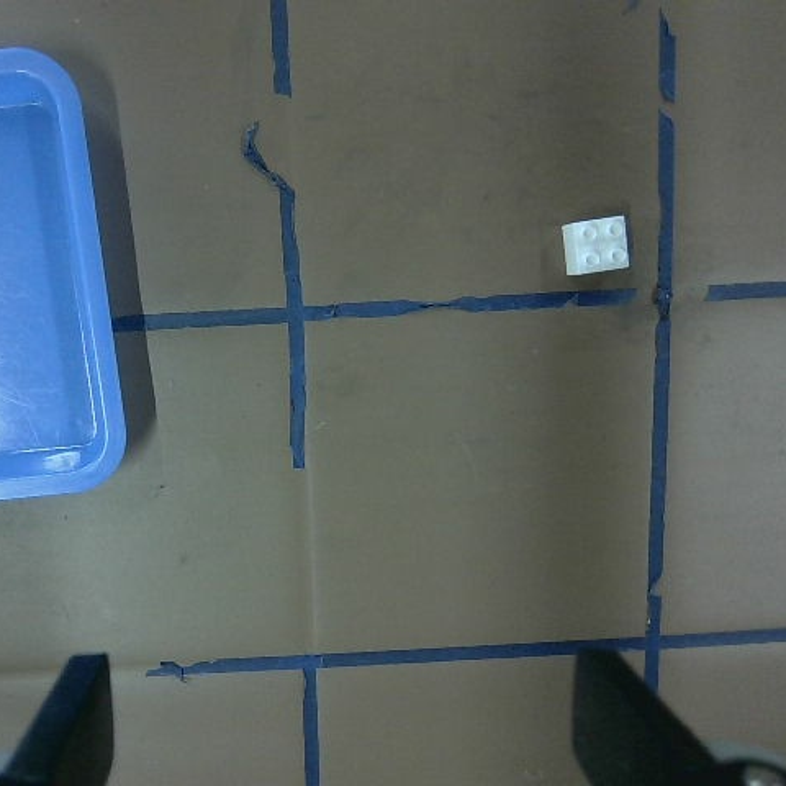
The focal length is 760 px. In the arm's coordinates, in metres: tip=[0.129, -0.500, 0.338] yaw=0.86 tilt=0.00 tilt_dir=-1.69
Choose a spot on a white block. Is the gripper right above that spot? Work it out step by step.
White block: pixel (596, 241)
Where the gripper would land: (302, 433)
Offset right in the image ≈ 0.182 m
Offset up in the image ≈ 0.118 m
Image right, in the arm's axes = (cos(yaw), sin(yaw)) = (cos(0.86), sin(0.86)) = (0.652, 0.758)
Image up, in the arm's axes = (-sin(yaw), cos(yaw)) = (-0.758, 0.652)
Move = offset right × image right + offset up × image up = 0.182 × (0.652, 0.758) + 0.118 × (-0.758, 0.652) = (0.029, 0.215) m
Target = tip + move = (0.129, -0.500) + (0.029, 0.215) = (0.158, -0.285) m
Length of the move = √(0.029² + 0.215²) = 0.217 m
Lined up (within 0.02 m)? 0.217 ≥ 0.02, so no
